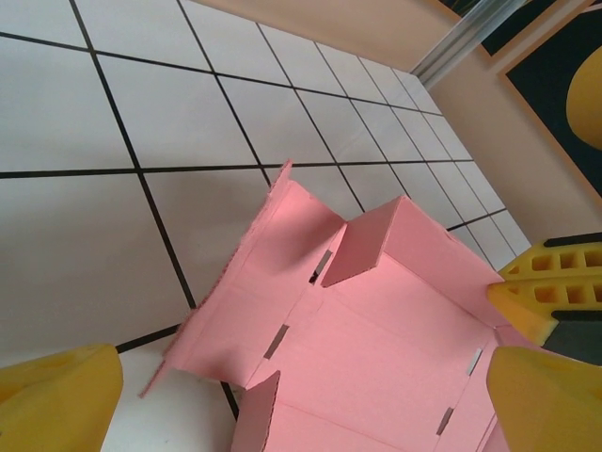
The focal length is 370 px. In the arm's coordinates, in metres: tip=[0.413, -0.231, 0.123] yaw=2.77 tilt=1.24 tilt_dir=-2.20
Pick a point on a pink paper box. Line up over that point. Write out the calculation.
Pink paper box: at (362, 358)
Spot straight below the gripper: (155, 436)
Gap right in the image ≈ 0.096 m
Gap up in the image ≈ 0.045 m
Image right, in the arm's axes = (cos(yaw), sin(yaw)) = (cos(2.77), sin(2.77)) = (-0.932, 0.363)
Image up, in the arm's axes = (-sin(yaw), cos(yaw)) = (-0.363, -0.932)
Move = gap right · image right + gap up · image up = 0.096 · (-0.932, 0.363) + 0.045 · (-0.363, -0.932) = (-0.106, -0.007) m
Goal = tip + move = (0.413, -0.231) + (-0.106, -0.007) = (0.307, -0.238) m
Length of the move = √((-0.106)² + (-0.007)²) = 0.106 m
Lined up before moving (within 0.02 m)? 0.106 ≥ 0.02, so no
